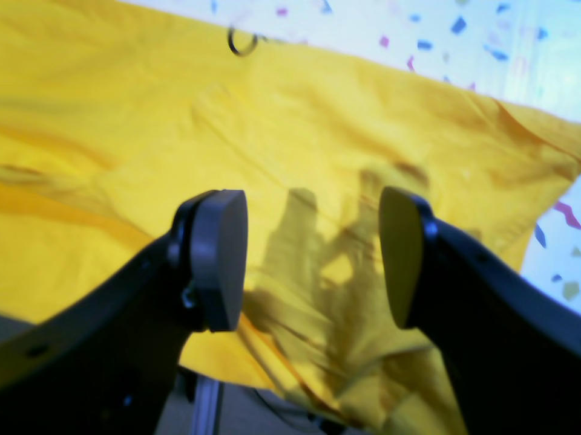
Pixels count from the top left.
From the camera, how far is the spot at column 58, row 87 in inches? Round it. Answer in JSON.
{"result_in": 9}
Along the viewing direction, how far away is the wrinkled T-shirt at column 101, row 121 in inches? Round it. Answer in JSON.
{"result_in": 9}
How far from the spot at column 385, row 112 is the spot at column 58, row 87 in inches? Round it. Answer in JSON.
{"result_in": 9}
What's the camera's distance to the spot at column 405, row 256 in inches? Round it. Answer in JSON.
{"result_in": 3}
Checking: how far is the spot at column 336, row 377 from my camera right now in inches? Round it. Answer in JSON.
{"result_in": 8}
